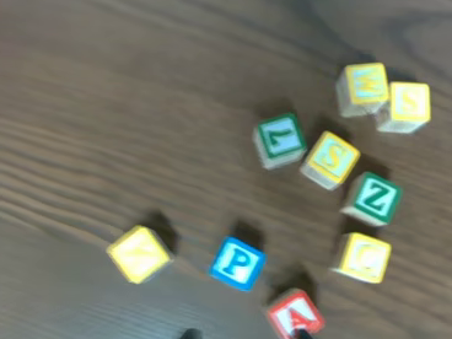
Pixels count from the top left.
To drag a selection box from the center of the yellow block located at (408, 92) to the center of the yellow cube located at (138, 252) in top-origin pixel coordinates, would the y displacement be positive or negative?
positive
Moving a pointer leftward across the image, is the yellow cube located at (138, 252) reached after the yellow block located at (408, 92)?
yes
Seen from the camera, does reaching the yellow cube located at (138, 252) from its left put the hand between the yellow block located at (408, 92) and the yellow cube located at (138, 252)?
no
